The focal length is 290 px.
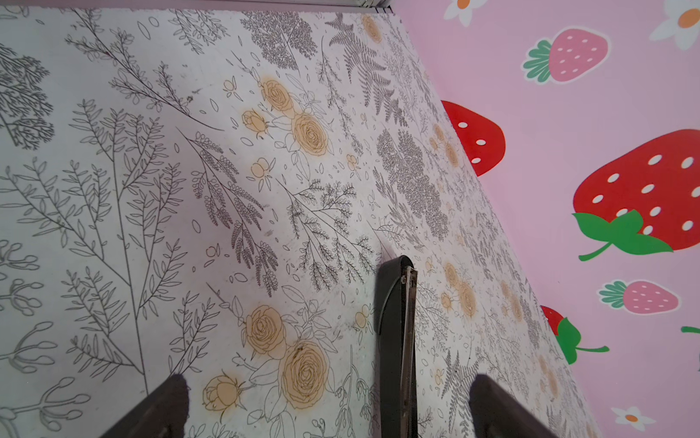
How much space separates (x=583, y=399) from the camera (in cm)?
62.7

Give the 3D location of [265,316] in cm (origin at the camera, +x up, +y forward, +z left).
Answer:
(-5.9, 18.3, 5.6)

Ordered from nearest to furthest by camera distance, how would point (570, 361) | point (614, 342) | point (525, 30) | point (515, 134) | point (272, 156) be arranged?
1. point (272, 156)
2. point (525, 30)
3. point (515, 134)
4. point (614, 342)
5. point (570, 361)

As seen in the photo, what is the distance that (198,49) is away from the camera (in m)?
0.204

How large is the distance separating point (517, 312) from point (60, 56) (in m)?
0.603

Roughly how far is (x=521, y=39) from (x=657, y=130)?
0.224 metres

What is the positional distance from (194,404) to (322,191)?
166 millimetres

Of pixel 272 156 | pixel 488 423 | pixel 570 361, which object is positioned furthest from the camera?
pixel 570 361

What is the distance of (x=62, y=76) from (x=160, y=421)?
170 millimetres

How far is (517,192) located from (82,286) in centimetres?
62.3

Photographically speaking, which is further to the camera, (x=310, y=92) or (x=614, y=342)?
(x=614, y=342)

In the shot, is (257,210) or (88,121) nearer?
(88,121)

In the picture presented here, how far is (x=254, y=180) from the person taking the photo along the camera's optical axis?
0.677 ft

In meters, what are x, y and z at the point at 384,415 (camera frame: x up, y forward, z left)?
(-0.131, 0.206, -0.024)

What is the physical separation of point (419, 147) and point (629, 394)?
0.664 metres

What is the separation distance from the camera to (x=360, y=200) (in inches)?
11.33

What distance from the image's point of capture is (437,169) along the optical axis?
0.434 metres

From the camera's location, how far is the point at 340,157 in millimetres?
283

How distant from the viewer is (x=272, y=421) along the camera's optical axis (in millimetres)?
168

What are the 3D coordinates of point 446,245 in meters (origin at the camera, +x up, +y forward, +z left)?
(-0.033, 0.387, -0.124)

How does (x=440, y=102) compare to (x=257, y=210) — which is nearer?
(x=257, y=210)

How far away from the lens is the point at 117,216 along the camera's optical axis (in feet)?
0.466

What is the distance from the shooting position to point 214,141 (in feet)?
0.633
